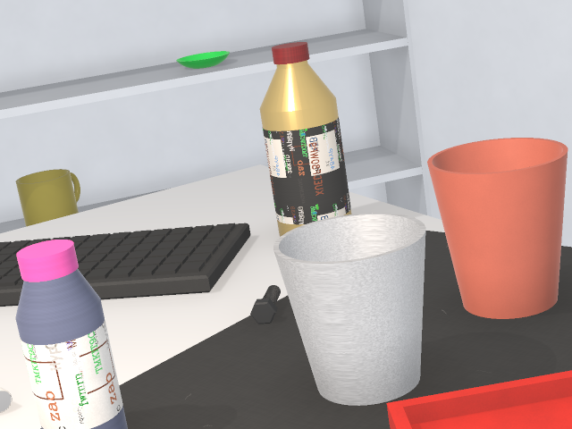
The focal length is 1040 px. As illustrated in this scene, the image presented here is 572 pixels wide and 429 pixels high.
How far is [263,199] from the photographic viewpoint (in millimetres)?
1019

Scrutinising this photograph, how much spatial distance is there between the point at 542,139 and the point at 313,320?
0.219 metres

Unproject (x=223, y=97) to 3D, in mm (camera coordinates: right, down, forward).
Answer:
(-108, -203, 1818)

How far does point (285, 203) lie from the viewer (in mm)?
869

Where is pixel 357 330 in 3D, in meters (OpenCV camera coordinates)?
(0.038, 0.061, 0.552)

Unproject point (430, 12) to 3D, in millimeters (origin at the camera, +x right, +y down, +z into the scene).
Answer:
(226, -316, 1623)

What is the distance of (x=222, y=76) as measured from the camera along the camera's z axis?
1602mm

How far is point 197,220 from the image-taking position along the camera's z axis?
982mm

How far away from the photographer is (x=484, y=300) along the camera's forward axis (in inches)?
25.82

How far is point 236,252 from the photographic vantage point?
2.813 feet

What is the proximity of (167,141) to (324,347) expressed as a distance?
1.283 meters

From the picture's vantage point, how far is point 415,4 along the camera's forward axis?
1.638m

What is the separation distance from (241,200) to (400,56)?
76.2 cm

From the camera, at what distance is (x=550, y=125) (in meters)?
1.532

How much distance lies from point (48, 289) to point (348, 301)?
0.512ft

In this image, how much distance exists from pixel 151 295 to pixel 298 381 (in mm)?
215

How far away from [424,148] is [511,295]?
1.083 meters

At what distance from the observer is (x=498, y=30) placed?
60.85 inches

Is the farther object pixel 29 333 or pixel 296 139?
pixel 296 139
